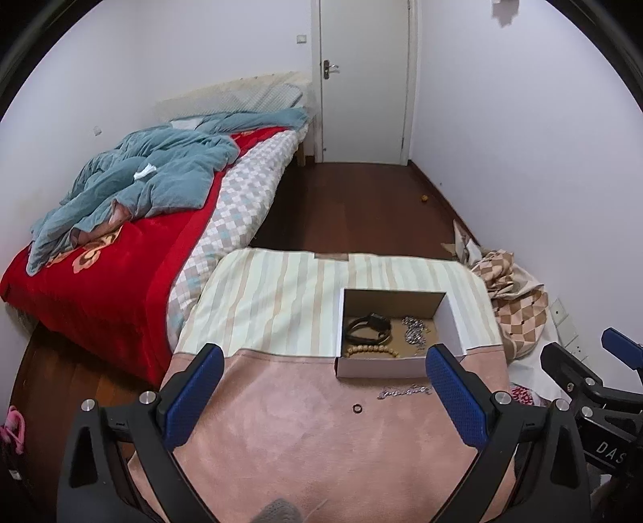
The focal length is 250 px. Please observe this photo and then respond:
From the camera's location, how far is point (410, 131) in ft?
6.587

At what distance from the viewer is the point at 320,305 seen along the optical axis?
17.32 inches

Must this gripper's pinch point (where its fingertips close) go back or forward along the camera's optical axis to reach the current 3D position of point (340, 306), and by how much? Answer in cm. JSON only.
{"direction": "forward", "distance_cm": 22.3}

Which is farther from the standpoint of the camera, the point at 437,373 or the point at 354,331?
the point at 354,331

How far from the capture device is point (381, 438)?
272 millimetres

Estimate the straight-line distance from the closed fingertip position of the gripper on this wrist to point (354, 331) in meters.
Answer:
0.282

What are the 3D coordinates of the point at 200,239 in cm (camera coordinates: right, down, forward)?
(-30.1, -8.1, 54.6)

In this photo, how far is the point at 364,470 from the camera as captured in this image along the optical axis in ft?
0.788

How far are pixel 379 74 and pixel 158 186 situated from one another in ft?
6.769

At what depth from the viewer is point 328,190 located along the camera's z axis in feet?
5.876

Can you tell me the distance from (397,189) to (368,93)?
0.972m

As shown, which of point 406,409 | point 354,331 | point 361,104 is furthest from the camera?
point 361,104

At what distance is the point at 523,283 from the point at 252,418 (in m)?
0.931

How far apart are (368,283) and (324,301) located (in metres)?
0.098

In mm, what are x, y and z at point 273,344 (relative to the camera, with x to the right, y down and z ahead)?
(-80, 115, 377)

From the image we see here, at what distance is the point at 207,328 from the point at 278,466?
0.855 ft

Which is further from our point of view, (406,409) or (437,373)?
(406,409)

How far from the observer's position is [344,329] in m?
0.391

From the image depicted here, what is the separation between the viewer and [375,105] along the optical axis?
184.0 centimetres

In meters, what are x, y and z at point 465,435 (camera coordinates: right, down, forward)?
(0.051, 0.058, 0.063)

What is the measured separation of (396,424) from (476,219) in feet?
4.296

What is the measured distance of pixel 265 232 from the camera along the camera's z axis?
1388 millimetres

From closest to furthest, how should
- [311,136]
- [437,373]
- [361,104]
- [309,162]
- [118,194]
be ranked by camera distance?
[437,373] → [118,194] → [361,104] → [311,136] → [309,162]

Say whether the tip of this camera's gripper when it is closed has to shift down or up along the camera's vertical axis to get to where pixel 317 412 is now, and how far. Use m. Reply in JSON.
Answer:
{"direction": "down", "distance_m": 0.160}

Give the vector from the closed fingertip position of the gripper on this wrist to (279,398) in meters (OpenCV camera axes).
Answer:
(-0.063, 0.145, 0.188)

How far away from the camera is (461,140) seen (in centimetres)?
121.2

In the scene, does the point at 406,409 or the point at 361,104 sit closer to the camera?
the point at 406,409
